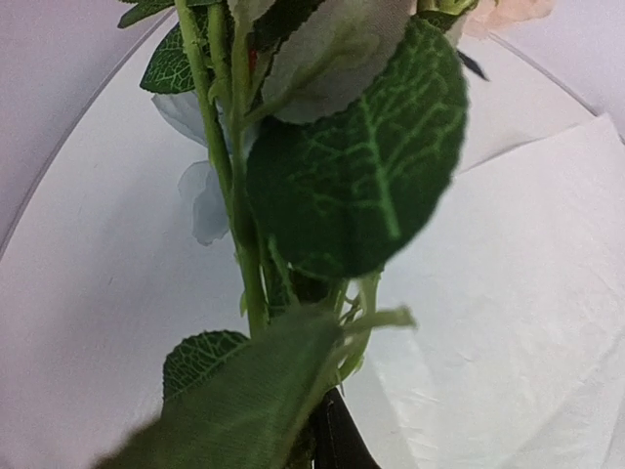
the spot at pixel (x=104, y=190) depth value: 24.1cm
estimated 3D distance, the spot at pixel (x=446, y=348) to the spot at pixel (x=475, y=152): 19.6cm
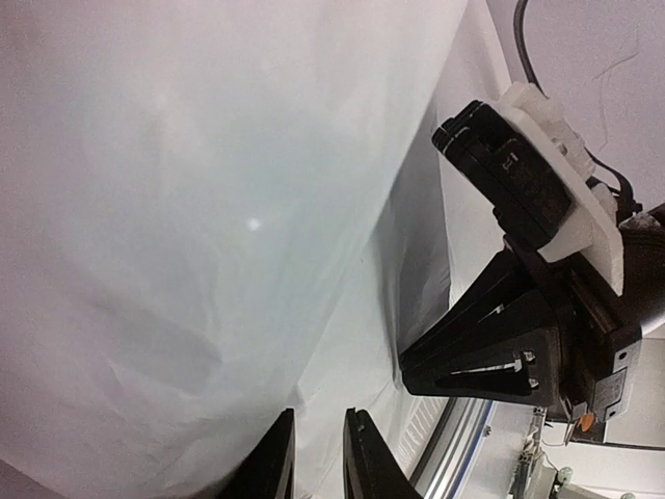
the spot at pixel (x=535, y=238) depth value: 11.1cm
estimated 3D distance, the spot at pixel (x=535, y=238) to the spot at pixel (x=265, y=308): 9.6cm
